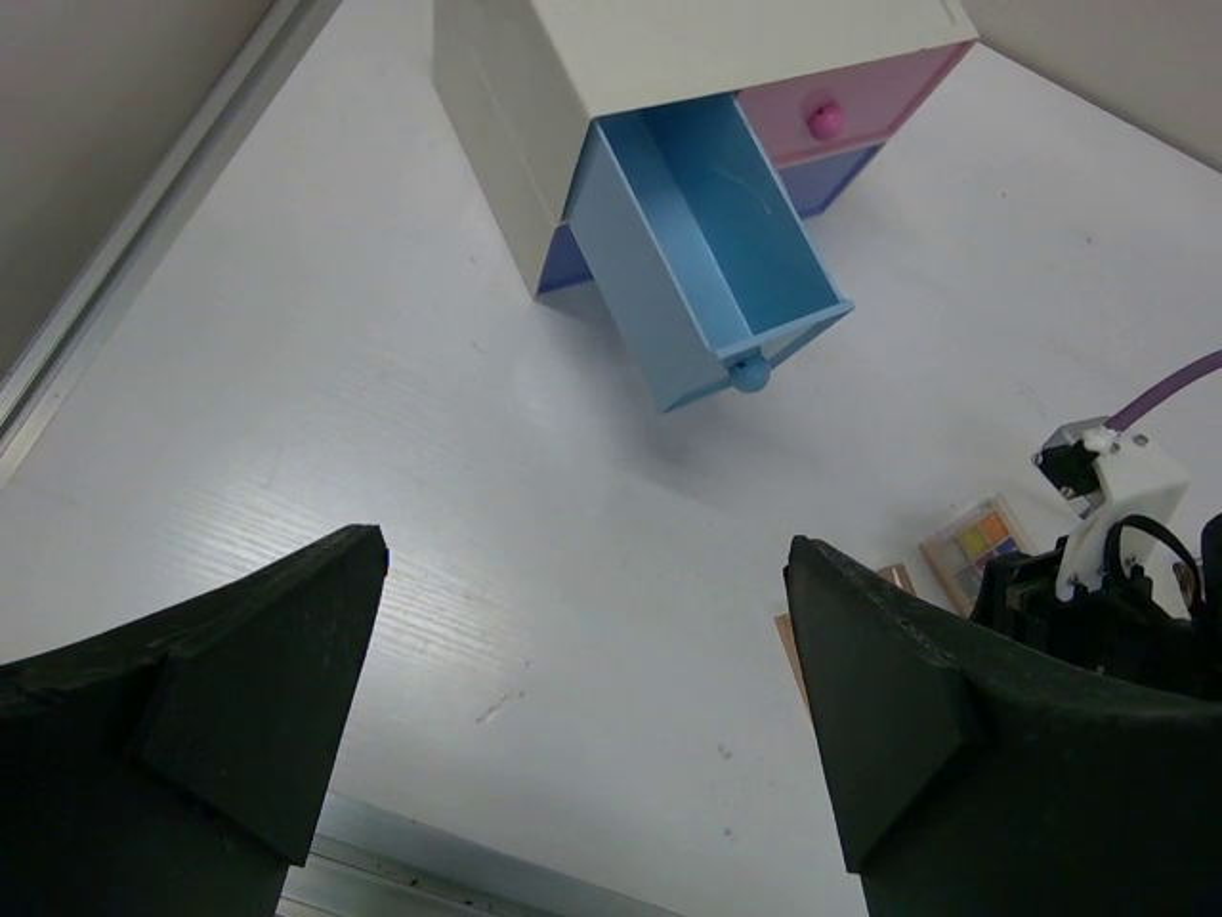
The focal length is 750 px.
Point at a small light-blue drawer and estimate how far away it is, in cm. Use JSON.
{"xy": [701, 258], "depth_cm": 38.4}
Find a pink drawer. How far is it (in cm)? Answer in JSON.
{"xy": [816, 115], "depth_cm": 39.1}
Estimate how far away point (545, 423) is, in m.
0.435
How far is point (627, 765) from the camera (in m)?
0.393
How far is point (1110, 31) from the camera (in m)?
0.619
